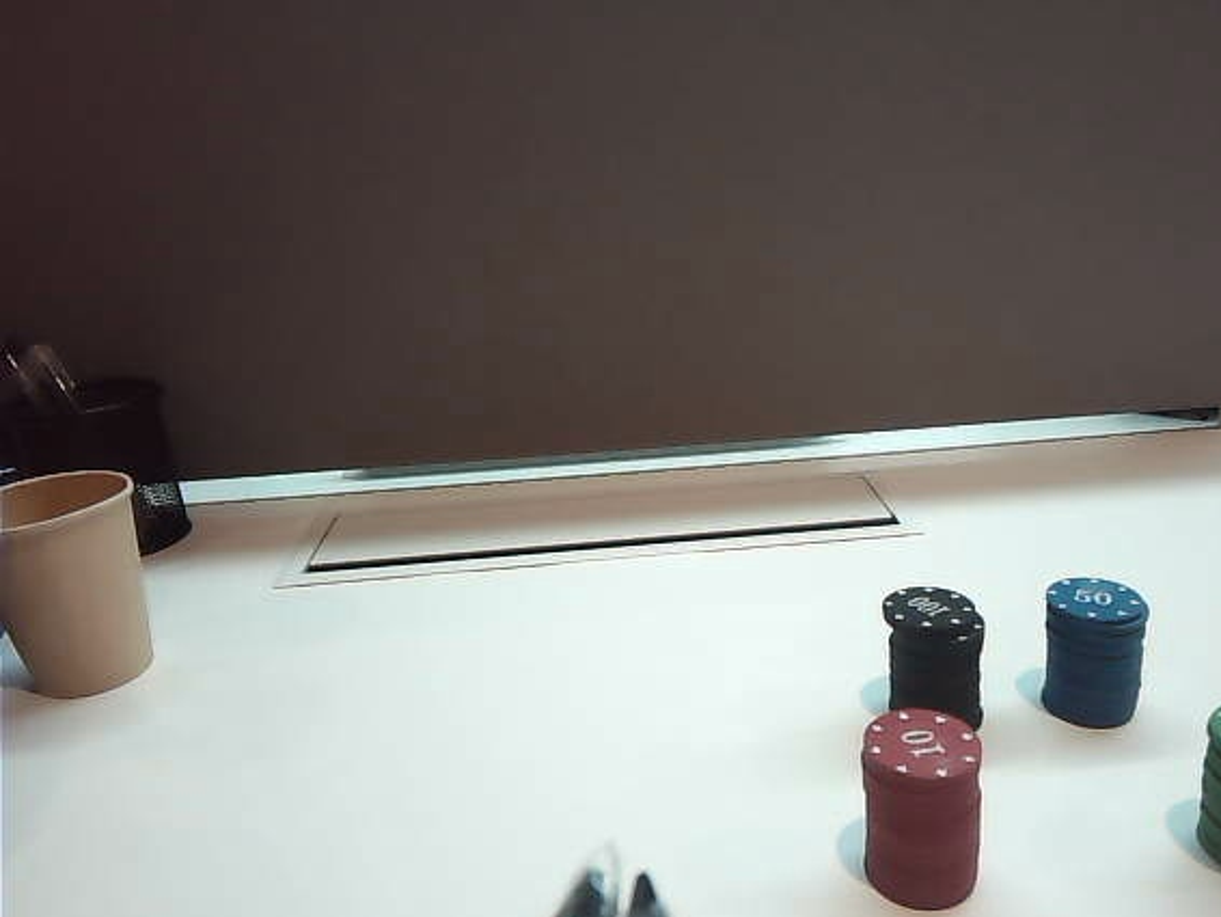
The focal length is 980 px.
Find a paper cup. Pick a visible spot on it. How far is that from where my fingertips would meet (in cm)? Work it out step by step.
Where the fingertips would meet: at (612, 913), depth ~ 9.5 cm
Paper cup: at (74, 609), depth ~ 45.7 cm
Ahead = object depth - fingertip depth = 45.7 - 9.5 = 36.2 cm
Right of the fingertips ~ -28.5 cm
Down from the fingertips ~ 0.3 cm
Total distance = sqrt(ahead**2 + right**2 + down**2) = sqrt(36.2**2 + (-28.5)**2 + 0.3**2) = 46.1 cm
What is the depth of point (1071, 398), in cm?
75.0
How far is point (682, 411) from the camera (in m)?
0.714
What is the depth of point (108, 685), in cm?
47.5
